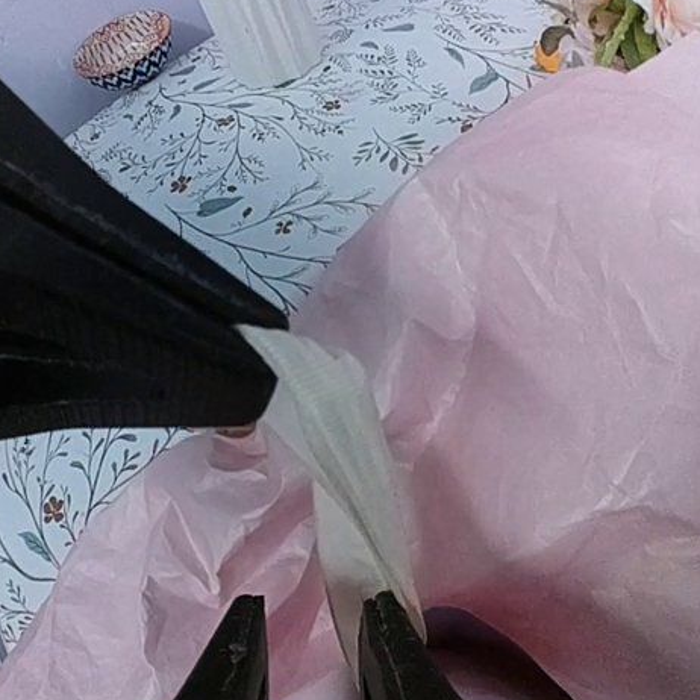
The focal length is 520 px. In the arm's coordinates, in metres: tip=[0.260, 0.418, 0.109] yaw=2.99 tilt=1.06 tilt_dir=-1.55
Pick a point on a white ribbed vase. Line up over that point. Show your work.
White ribbed vase: at (267, 34)
Going straight down, the gripper lands at: (389, 629)
Gap right in the image ≈ -0.038 m
Gap up in the image ≈ 0.396 m
Image right, in the arm's axes = (cos(yaw), sin(yaw)) = (cos(2.99), sin(2.99)) = (-0.989, 0.151)
Image up, in the arm's axes = (-sin(yaw), cos(yaw)) = (-0.151, -0.989)
Move = gap right * image right + gap up * image up = -0.038 * (-0.989, 0.151) + 0.396 * (-0.151, -0.989) = (-0.022, -0.397) m
Target = tip + move = (0.260, 0.418) + (-0.022, -0.397) = (0.238, 0.021) m
Length of the move = sqrt((-0.022)^2 + (-0.397)^2) = 0.398 m
Lined up to begin with (within 0.02 m)? 0.398 >= 0.02, so no
